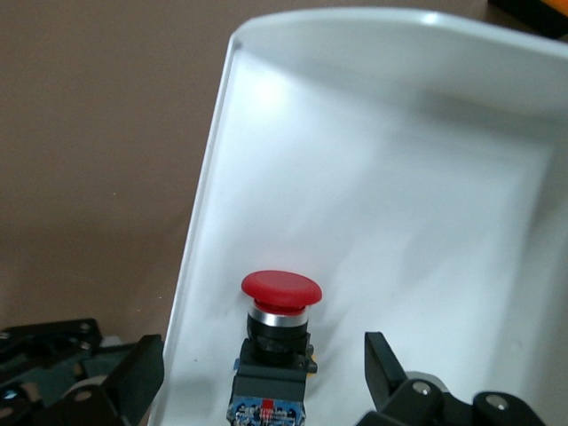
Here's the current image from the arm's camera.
Q: The small push button near (272,342) further away than point (463,403)? Return a boolean.
A: true
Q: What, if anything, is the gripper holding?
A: Nothing
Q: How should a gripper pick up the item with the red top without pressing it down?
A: Grip it by the sides of its black body and avoid pushing on the top.
Q: Would point (150,95) be more than 40 cm from the camera in this shot? Return a boolean.
A: false
Q: Depth of point (279,101) from the viewer? (Unit: cm) A rough figure will do.
A: Close to 18 cm.
Q: What depth does the camera see point (73,354) at? (Unit: cm) A rough figure will do.
A: Roughly 25 cm.
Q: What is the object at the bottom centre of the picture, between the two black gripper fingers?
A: It is a push-button switch with a red mushroom-shaped head.
